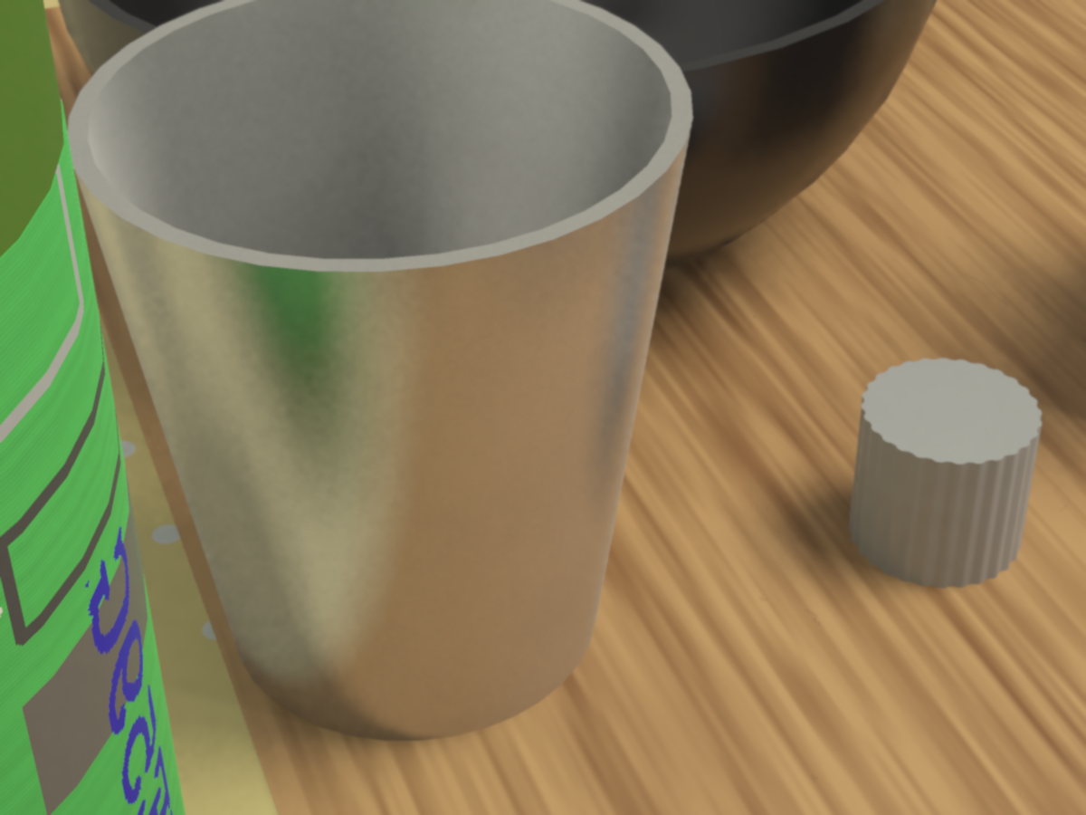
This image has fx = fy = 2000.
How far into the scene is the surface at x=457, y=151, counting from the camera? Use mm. About 339 mm
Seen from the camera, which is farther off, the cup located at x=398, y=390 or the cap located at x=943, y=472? The cap
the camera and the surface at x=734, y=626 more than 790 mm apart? No
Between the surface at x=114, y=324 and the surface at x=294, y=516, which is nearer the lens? The surface at x=294, y=516
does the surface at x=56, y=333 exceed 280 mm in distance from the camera No
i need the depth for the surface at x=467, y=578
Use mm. About 300 mm
